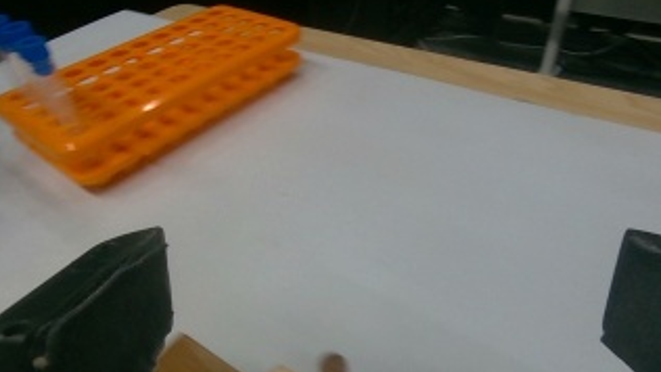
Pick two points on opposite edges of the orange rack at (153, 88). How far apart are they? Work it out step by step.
Actual size ≈ 23.7 cm
Edges: (33, 148), (297, 37)
Size in pixels = √((297 − 33)² + (148 − 37)²) = 286 px
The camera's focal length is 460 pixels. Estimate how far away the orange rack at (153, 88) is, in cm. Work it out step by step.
Distance from the camera = focal length × actual size / size in pixels = 460 × 23.7 / 286 = 38.1 cm
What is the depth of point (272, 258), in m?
0.28
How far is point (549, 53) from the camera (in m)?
1.57
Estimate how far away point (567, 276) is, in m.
0.26
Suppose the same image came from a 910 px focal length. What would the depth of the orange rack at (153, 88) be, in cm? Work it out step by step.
Distance from the camera = focal length × actual size / size in pixels = 910 × 23.7 / 286 = 75.4 cm
